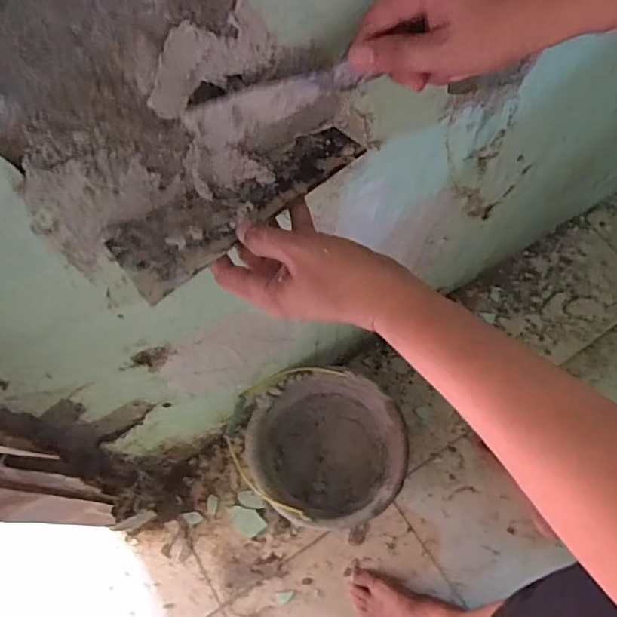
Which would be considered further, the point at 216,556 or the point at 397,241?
the point at 216,556

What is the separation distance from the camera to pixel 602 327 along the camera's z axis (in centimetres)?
126.8

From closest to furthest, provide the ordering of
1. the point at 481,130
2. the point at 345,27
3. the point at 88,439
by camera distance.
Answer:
the point at 345,27
the point at 481,130
the point at 88,439

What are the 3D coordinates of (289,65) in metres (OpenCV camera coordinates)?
(-0.014, -0.174, 0.380)

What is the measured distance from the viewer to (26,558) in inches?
50.23

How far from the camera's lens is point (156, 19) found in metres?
0.307

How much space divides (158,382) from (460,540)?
0.734 metres

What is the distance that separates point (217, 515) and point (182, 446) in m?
0.184

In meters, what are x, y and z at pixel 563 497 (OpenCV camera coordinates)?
(0.136, 0.101, 0.284)

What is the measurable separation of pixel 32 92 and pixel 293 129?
0.694ft

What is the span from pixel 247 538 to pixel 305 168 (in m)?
0.909

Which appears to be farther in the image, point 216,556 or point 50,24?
point 216,556

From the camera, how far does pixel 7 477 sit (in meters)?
0.563

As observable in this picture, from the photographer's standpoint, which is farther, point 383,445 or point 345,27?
point 383,445

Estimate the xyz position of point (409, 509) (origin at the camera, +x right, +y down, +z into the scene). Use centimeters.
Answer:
(21.3, 42.4, 112.3)

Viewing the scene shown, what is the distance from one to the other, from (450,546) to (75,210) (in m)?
1.013

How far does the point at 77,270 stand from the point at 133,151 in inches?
4.74

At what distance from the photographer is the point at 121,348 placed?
0.594 m

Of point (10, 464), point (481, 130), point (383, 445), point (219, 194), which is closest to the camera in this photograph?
point (219, 194)

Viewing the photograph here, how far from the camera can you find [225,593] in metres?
1.071

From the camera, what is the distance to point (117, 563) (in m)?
1.127

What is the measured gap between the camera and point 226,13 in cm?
32.3

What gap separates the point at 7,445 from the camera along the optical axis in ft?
1.639
